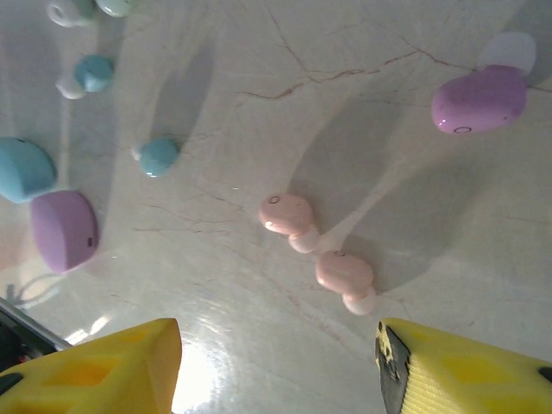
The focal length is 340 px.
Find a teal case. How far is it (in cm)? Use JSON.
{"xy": [21, 168], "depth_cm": 22.2}
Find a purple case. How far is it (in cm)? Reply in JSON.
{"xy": [63, 228], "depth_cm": 21.2}
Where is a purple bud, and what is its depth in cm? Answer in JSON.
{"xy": [479, 98], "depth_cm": 8.4}
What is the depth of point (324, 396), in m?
0.167
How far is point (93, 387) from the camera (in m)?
0.059
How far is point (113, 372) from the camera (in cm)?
6.4
